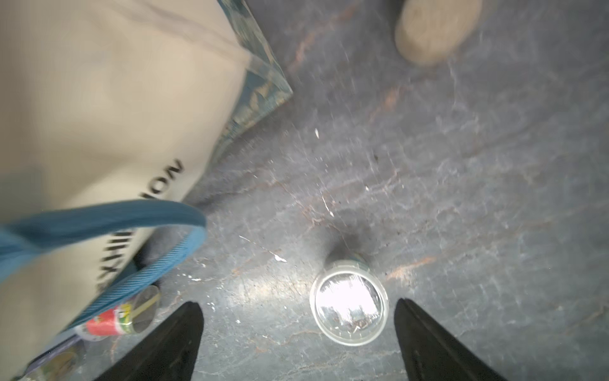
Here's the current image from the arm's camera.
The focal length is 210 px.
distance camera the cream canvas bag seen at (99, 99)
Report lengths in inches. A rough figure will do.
4

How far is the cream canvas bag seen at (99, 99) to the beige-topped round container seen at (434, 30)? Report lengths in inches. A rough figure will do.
10

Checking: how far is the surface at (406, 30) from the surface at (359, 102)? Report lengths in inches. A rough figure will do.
3

